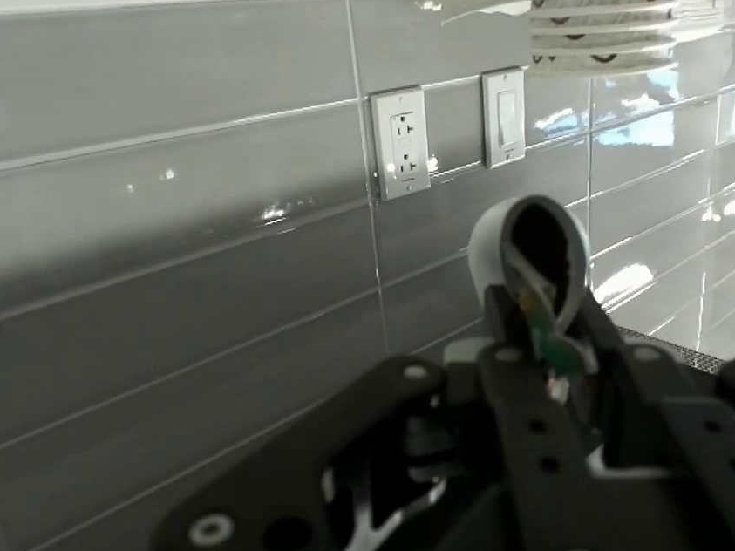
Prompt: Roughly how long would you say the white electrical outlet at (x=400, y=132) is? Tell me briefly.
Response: 11.2 cm, roughly.

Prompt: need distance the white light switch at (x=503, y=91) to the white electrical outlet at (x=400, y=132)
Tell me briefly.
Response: My estimate is 16.8 cm.

